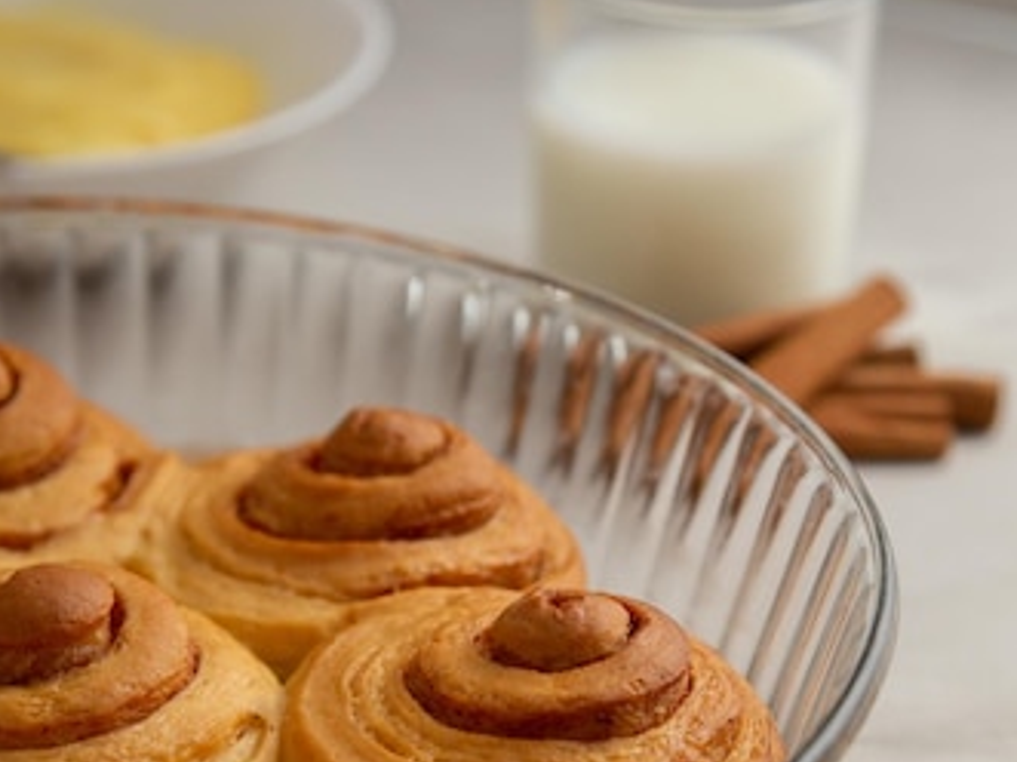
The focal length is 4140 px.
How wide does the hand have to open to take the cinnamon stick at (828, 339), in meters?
0.014 m
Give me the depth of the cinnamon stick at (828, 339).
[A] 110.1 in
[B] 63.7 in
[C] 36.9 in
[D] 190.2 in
C
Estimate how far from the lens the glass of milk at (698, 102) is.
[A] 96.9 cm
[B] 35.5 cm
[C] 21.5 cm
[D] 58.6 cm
A
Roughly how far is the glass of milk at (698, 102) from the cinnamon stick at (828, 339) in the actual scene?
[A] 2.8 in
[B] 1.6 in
A
